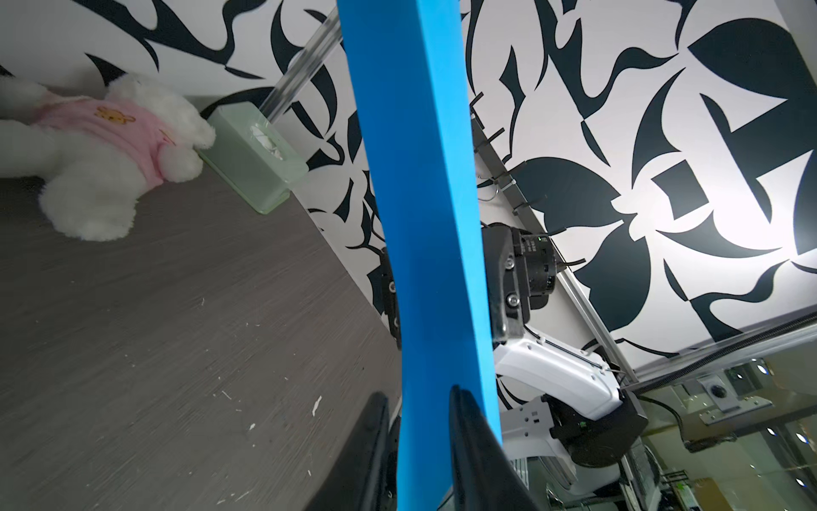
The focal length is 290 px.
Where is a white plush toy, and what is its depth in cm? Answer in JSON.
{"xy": [103, 150], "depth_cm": 35.3}
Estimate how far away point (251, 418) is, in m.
0.423
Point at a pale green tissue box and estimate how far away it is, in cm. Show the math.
Pixel: (251, 155)
Edge pixels: (225, 180), (274, 130)
Apparent size = sqrt((274 - 225)^2 + (180 - 130)^2) = 70 px
Actual size: about 14.6 cm
Depth = focal length * actual size / apparent size = 290 * 14.6 / 70 = 60.5 cm
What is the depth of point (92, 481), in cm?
28.7
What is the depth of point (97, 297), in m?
0.354
